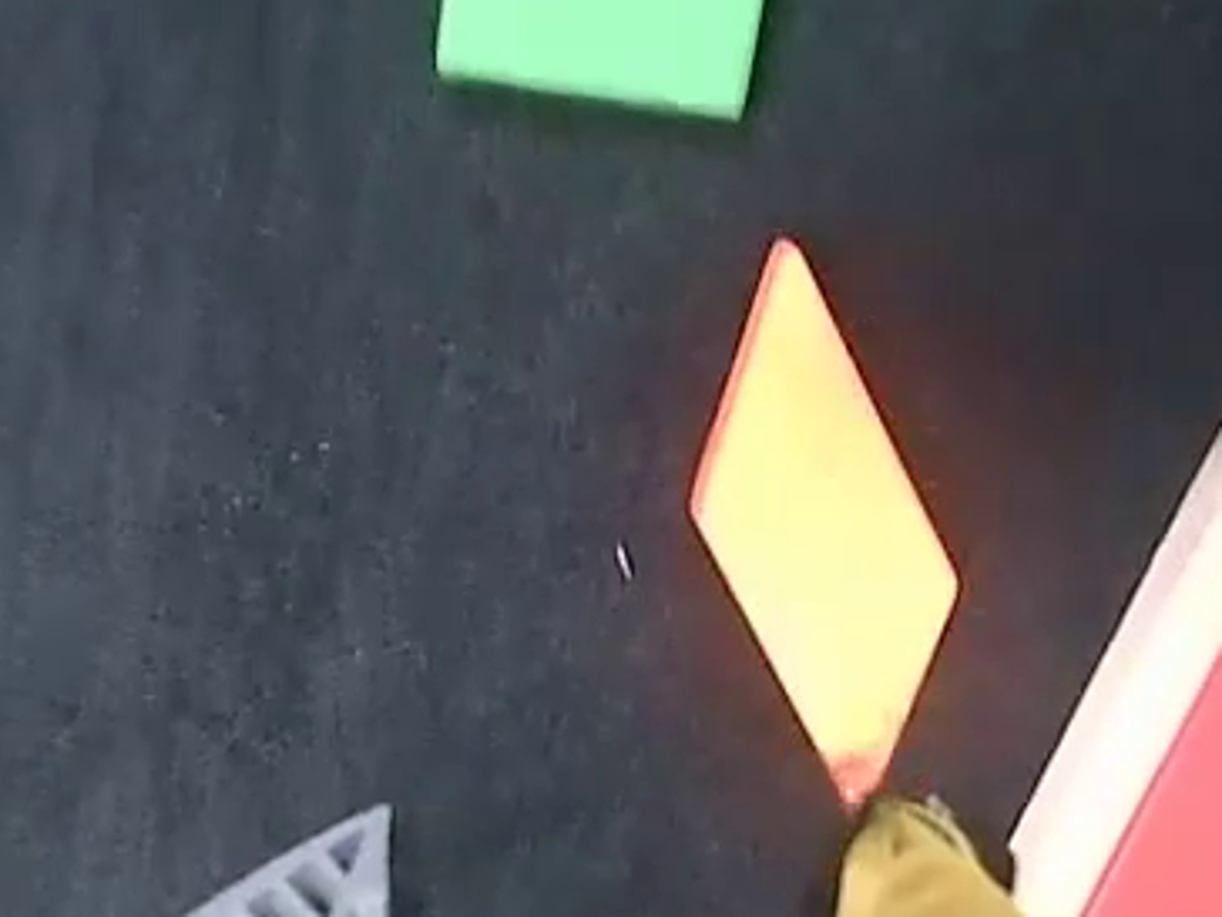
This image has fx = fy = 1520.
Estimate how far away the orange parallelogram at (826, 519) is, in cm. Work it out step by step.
Physical span ≈ 2.6 cm
Endpoints: (720, 571), (911, 479)
Apparent span = √((911 - 720)² + (571 - 479)²) = 212 px
Distance from the camera = focal length · physical span / apparent span = 1520 · 2.6 / 212 = 18.6 cm
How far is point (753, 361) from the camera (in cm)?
18.3
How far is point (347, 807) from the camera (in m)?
0.21
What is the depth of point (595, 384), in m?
0.19
